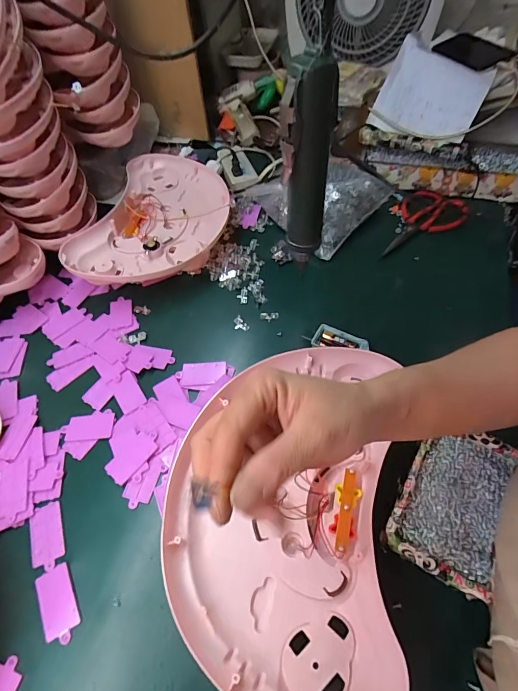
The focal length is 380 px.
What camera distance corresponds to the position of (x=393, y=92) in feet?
2.376

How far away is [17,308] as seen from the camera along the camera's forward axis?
63.1 cm

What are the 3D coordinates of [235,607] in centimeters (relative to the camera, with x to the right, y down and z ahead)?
(-2.0, 22.9, 33.7)

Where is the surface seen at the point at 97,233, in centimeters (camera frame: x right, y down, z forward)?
(-27.3, -18.8, 65.0)

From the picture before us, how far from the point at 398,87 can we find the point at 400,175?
162mm

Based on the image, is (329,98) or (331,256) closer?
(329,98)

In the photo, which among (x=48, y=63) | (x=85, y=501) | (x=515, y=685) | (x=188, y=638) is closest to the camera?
(x=515, y=685)

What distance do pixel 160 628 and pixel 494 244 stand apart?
70.4cm

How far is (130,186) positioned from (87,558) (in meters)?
0.636

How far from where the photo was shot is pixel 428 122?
2.440 feet

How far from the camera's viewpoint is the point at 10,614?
0.386 m

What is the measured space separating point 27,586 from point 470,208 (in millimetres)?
826

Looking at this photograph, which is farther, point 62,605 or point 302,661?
point 62,605

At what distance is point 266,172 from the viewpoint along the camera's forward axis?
0.728m

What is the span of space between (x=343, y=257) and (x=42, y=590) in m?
0.582

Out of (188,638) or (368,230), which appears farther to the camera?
(368,230)

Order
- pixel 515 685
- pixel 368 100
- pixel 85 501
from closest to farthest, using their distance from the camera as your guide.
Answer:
pixel 515 685 → pixel 85 501 → pixel 368 100

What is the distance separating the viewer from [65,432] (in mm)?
494

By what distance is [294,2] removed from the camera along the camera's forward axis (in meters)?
0.843

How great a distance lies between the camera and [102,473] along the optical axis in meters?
0.456

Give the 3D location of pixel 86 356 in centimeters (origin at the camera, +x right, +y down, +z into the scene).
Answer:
(-25.0, 1.7, 55.8)

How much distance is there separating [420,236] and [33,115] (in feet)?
2.051

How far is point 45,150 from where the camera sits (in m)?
0.588
